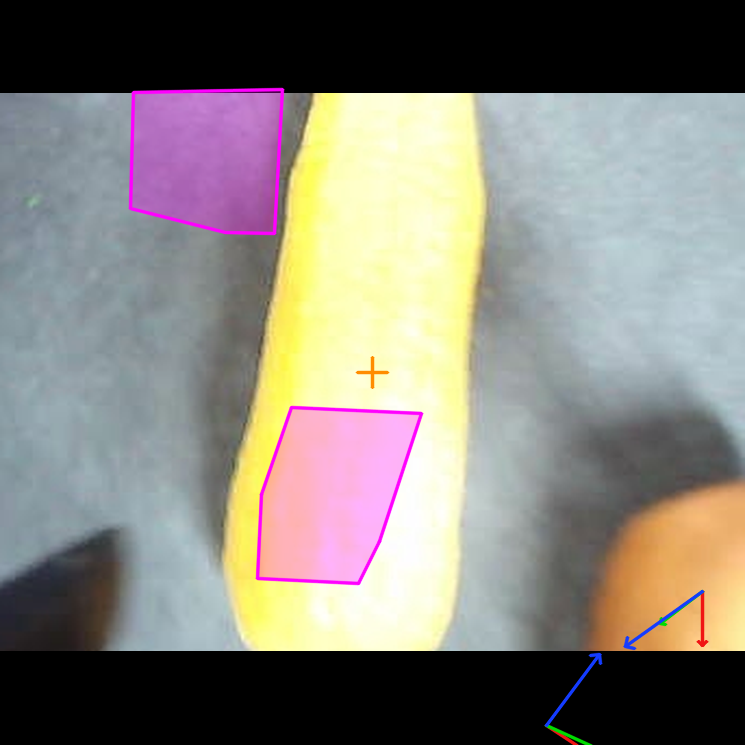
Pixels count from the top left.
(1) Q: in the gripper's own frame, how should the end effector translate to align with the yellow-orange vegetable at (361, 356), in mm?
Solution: Correction is 16 millimeters to the left and 9 millimeters up.
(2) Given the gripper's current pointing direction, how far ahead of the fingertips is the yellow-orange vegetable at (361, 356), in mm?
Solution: 51 millimeters forward.
